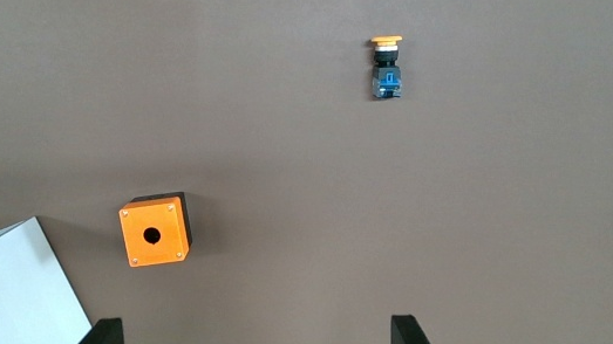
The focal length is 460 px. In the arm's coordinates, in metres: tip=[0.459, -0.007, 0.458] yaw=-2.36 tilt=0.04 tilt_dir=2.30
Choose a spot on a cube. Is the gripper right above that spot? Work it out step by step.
Cube: pixel (156, 233)
Spot straight below the gripper: (277, 149)
Gap right in the image ≈ -0.156 m
Gap up in the image ≈ -0.100 m
Image right, in the arm's axes = (cos(yaw), sin(yaw)) = (cos(-2.36), sin(-2.36)) = (-0.710, -0.704)
Image up, in the arm's axes = (-sin(yaw), cos(yaw)) = (0.704, -0.710)
Move = gap right × image right + gap up × image up = -0.156 × (-0.710, -0.704) + (-0.100) × (0.704, -0.710) = (0.040, 0.181) m
Goal = tip + move = (0.459, -0.007) + (0.040, 0.181) = (0.499, 0.174) m
Distance to move = √(0.040² + 0.181²) = 0.185 m
Lined up (within 0.02 m)? 0.185 ≥ 0.02, so no
